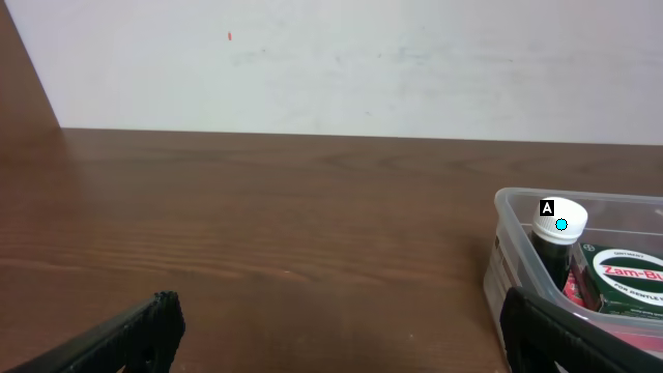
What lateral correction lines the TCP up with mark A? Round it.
15 cm to the right or so.
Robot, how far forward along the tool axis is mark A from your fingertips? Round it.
12 cm or so.
